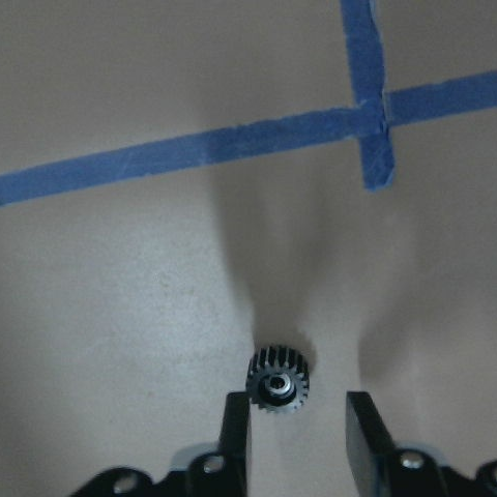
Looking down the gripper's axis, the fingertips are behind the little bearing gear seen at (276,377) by 0.6 cm.
